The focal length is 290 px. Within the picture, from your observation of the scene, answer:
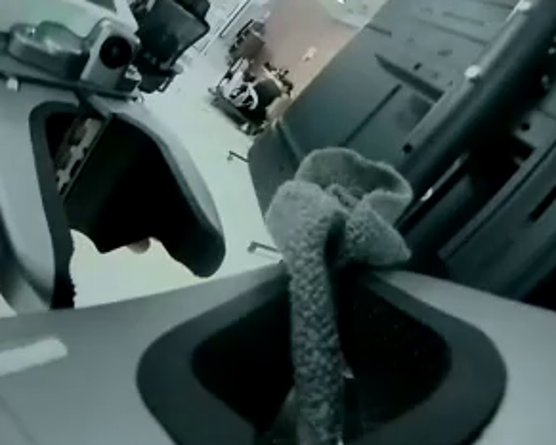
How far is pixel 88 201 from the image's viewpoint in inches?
6.47

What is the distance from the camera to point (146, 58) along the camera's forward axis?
6.999 ft

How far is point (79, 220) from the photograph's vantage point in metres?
0.172

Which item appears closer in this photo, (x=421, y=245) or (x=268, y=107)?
(x=421, y=245)

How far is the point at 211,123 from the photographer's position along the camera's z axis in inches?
133.66

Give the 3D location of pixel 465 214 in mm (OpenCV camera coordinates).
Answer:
(199, 3, 279)

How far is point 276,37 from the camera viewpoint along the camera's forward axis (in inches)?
193.57

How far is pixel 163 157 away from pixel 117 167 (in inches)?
1.19

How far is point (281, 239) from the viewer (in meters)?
0.104

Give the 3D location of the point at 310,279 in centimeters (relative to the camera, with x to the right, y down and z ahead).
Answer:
(1.0, 1.9, 10.0)

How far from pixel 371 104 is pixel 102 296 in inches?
55.59

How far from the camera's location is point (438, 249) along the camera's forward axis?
0.297 meters

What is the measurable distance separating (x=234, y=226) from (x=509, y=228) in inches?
89.58

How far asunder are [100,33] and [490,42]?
0.311m

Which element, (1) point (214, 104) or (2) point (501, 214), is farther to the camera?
(1) point (214, 104)

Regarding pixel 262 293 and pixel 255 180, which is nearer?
pixel 262 293

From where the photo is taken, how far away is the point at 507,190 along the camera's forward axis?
0.655 ft

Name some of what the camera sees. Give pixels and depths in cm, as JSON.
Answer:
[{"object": "cloth", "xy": [337, 222], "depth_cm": 10.2}]
